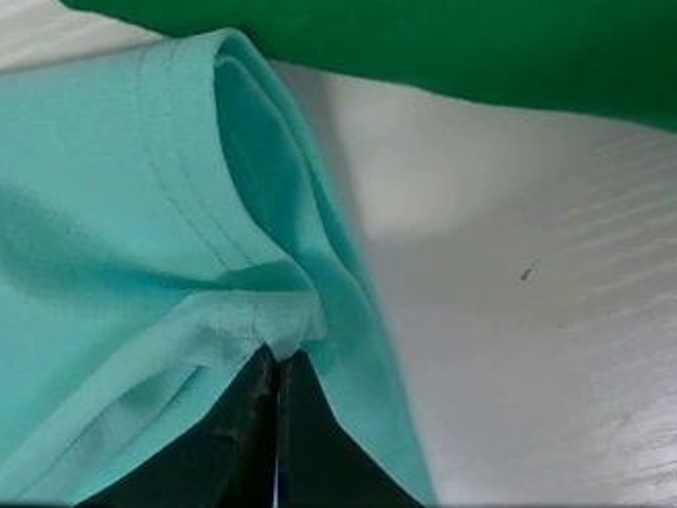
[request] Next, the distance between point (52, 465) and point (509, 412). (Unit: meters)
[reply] Taking depth into account, point (52, 465) and point (509, 412) are 0.100 meters apart.
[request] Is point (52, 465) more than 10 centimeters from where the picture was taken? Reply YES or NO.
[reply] YES
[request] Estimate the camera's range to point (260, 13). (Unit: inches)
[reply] From where the picture was taken, point (260, 13) is about 5.2 inches away.
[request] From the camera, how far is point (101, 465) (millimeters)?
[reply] The depth of point (101, 465) is 177 millimeters.
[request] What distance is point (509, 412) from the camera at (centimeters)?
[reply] From where the picture was taken, point (509, 412) is about 16.6 centimeters away.
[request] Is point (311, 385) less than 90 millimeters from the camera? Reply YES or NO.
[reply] NO
